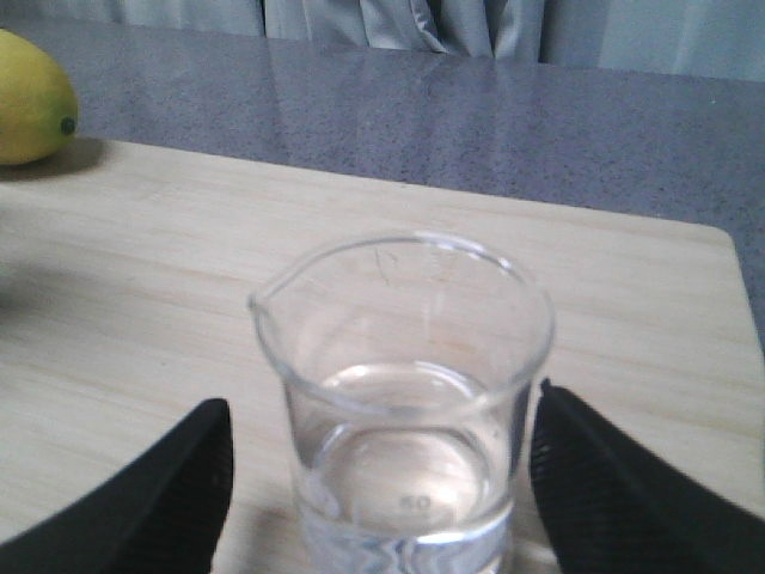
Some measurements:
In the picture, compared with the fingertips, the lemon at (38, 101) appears higher.
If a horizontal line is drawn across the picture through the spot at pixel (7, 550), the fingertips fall above it.
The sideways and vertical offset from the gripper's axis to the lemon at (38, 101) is 0.16 m left and 0.05 m up.
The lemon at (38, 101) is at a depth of 0.27 m.
